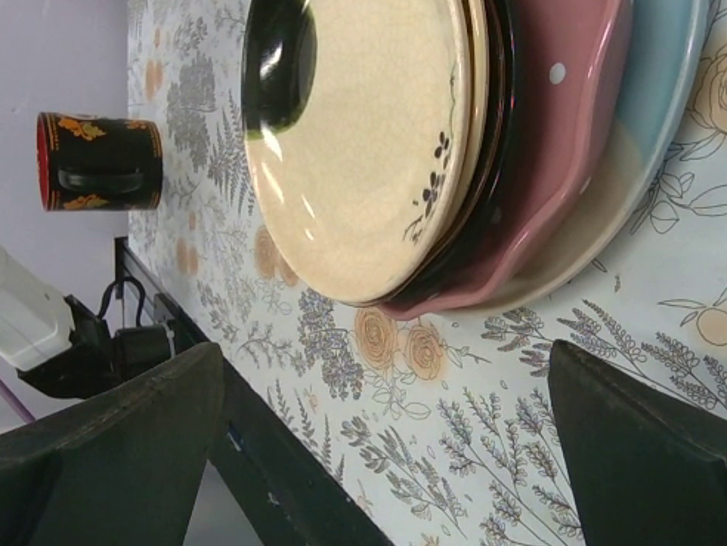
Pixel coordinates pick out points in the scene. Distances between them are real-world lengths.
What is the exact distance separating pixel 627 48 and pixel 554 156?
3.6 centimetres

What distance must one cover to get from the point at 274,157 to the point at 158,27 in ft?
1.451

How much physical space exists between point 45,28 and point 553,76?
2.488ft

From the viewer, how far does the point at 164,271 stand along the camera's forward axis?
0.669 m

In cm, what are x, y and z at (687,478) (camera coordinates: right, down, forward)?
(4.4, 2.8, 7.6)

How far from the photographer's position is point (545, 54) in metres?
0.183

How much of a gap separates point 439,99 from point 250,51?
0.387ft

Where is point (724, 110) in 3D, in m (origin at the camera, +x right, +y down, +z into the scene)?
(0.100, -0.045, 0.156)

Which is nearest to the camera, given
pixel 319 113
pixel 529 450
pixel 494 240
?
pixel 494 240

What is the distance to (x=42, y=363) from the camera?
0.519m

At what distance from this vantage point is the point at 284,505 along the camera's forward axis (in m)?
0.429

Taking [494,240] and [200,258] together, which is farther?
[200,258]

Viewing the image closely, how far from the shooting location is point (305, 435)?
39.3 centimetres

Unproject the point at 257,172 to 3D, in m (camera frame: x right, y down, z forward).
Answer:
(-0.050, -0.048, 0.281)

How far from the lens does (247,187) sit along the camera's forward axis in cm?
44.7

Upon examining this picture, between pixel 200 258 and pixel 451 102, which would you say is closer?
pixel 451 102

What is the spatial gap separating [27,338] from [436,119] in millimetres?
449

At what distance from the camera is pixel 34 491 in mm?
72

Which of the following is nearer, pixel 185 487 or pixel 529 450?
pixel 185 487

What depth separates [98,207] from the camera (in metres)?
0.636

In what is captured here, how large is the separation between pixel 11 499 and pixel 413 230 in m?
0.154

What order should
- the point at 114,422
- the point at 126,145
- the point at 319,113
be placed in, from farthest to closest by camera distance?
the point at 126,145, the point at 319,113, the point at 114,422

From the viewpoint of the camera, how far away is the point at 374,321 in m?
0.312
